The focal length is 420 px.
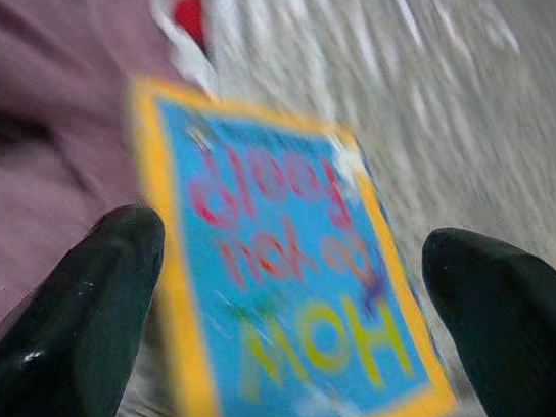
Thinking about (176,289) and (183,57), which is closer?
(176,289)

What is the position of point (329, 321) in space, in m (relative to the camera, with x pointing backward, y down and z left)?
(-0.208, 0.057, -0.026)

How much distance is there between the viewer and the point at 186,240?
0.18 meters

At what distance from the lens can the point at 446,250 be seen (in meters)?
0.09

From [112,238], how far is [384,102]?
326mm

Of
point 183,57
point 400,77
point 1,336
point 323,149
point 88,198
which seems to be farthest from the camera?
point 400,77

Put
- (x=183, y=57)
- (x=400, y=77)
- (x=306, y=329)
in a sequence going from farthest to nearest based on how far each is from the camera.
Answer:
(x=400, y=77), (x=183, y=57), (x=306, y=329)

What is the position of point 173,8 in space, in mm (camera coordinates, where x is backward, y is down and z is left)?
(-245, -119, 62)

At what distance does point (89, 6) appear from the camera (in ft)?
0.72

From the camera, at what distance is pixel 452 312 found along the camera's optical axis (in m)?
0.09

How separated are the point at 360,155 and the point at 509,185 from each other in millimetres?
189

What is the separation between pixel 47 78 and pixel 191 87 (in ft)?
0.26

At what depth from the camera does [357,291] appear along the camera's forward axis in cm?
23.0

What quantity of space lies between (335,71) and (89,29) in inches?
8.01

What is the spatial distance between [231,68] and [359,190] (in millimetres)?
124

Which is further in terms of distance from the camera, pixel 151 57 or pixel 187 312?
pixel 151 57

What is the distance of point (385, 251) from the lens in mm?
262

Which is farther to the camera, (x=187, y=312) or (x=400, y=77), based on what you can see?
(x=400, y=77)

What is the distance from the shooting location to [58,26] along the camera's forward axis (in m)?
0.19

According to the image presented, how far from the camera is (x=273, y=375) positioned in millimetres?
175

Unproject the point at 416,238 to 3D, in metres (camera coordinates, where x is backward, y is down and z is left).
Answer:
(-0.300, 0.022, -0.099)

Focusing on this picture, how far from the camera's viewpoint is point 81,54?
189 millimetres

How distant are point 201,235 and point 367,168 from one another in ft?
0.50
